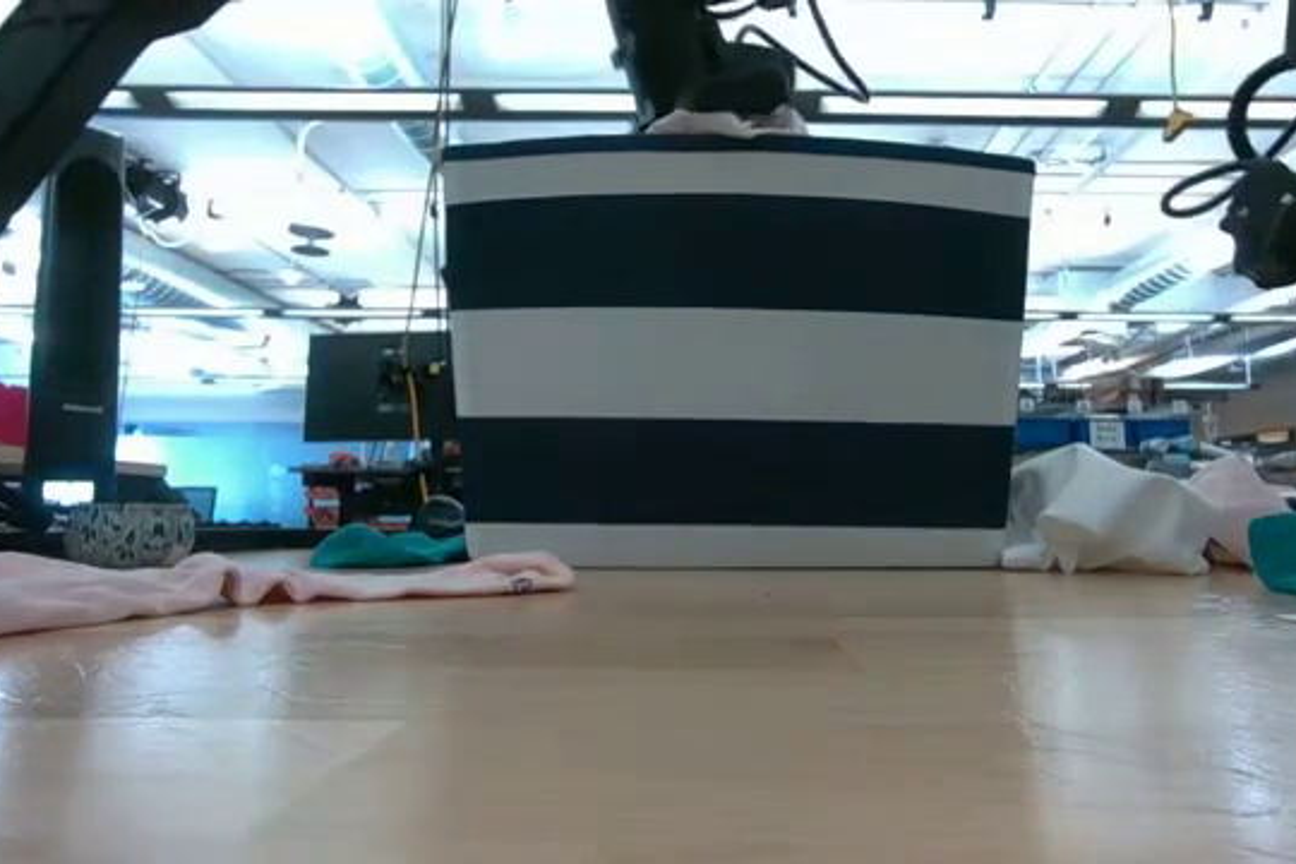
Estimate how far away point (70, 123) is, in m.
0.426
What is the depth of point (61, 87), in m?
0.408
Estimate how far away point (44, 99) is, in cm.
40.2
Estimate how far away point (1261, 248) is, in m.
0.378
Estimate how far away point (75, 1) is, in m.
0.403
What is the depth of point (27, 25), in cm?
39.7
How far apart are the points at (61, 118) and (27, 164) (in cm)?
3.0
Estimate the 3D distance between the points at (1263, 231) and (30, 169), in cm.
62.6
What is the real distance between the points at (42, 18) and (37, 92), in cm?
3.9
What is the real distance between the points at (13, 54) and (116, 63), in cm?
4.7
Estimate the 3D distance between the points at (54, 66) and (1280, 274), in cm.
63.6
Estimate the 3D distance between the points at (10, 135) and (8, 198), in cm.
3.6
